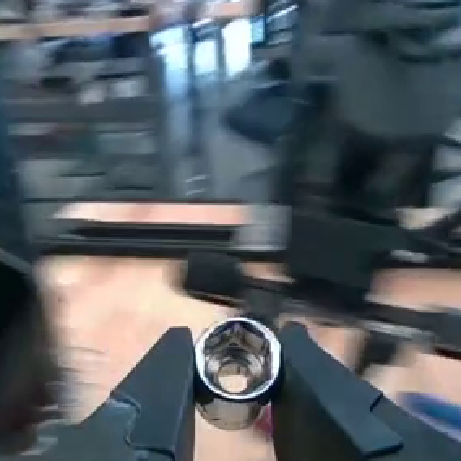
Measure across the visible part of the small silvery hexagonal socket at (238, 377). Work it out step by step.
Physical span: about 2.0 cm
Endpoints: (238, 317), (238, 429)
Span in the image = 429 - 317 = 112 px
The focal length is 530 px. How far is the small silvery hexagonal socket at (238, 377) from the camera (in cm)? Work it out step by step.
Depth = focal length * physical span / span in the image = 530 * 2.0 / 112 = 9.5 cm
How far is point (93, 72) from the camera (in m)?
2.135
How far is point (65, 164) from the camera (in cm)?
265.1
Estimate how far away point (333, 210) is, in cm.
29.7
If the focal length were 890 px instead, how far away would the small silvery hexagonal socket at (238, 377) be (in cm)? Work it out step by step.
Depth = focal length * physical span / span in the image = 890 * 2.0 / 112 = 15.9 cm
